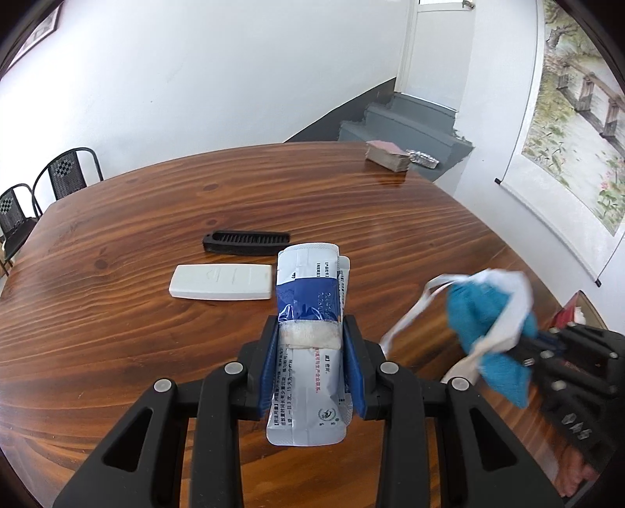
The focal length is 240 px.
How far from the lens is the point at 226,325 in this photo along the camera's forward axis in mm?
203

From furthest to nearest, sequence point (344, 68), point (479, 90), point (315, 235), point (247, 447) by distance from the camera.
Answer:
point (344, 68), point (479, 90), point (315, 235), point (247, 447)

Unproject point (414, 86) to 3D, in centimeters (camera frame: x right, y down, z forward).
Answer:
(85.3, -139.8, 140.4)

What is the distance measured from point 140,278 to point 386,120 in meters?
1.811

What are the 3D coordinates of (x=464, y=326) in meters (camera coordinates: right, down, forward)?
(0.113, 0.047, 0.142)

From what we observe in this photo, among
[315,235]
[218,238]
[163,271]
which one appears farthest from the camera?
[315,235]

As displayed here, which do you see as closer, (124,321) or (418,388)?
(418,388)

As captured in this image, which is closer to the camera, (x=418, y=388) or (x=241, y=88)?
(x=418, y=388)

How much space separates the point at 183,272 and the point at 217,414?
0.197 metres

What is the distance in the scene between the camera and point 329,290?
0.110 m

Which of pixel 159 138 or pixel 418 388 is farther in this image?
pixel 159 138

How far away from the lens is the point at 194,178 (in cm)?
41.0

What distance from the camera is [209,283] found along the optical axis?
0.215m

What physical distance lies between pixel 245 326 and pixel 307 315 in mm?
121

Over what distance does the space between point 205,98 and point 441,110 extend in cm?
162.5

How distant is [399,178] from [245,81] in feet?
4.733

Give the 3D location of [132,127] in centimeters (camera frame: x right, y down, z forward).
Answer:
(-122.6, -93.7, 113.9)

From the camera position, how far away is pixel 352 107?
163.2cm

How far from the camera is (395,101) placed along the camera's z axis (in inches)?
63.94

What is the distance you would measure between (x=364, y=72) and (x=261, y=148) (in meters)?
1.598

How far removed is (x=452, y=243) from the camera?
1.077ft

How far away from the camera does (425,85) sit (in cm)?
129.5

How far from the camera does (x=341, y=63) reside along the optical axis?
1338mm
